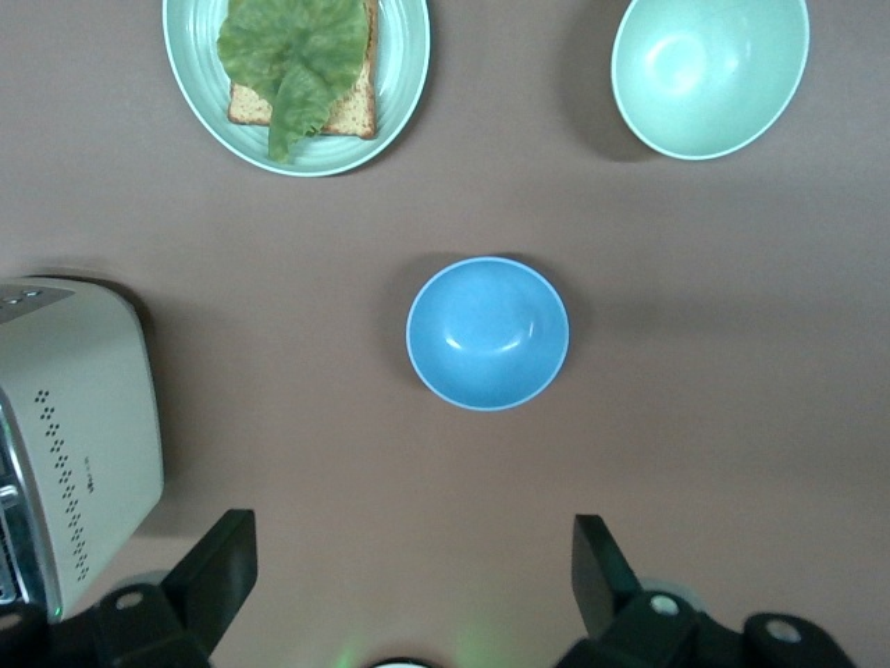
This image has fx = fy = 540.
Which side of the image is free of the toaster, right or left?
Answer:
right
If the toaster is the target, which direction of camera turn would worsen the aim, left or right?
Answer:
right
